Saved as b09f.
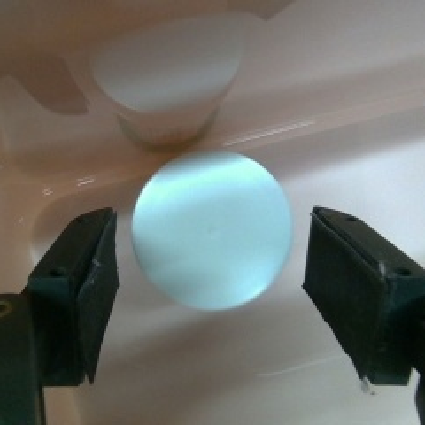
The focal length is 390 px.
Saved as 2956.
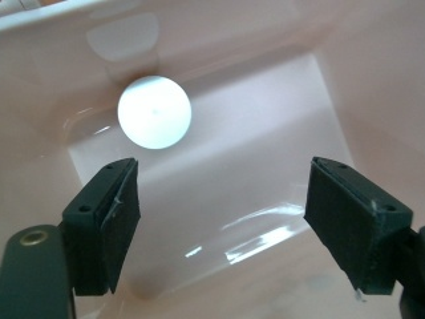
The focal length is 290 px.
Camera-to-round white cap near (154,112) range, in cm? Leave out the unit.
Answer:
15.9
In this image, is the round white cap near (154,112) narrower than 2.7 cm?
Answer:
no
